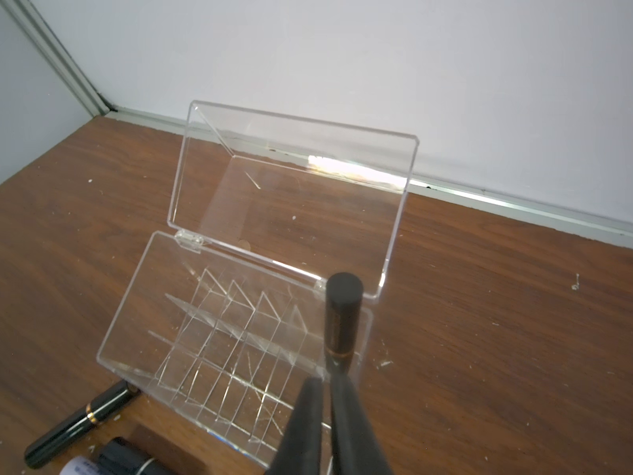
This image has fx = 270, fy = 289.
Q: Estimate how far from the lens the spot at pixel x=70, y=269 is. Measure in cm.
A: About 33.4 centimetres
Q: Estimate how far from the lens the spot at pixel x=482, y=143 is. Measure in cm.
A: About 29.2 centimetres
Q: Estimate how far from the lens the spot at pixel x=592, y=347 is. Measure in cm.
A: About 23.1 centimetres
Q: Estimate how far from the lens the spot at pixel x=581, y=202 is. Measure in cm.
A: About 29.2 centimetres
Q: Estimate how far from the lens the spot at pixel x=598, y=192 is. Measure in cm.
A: About 27.5 centimetres
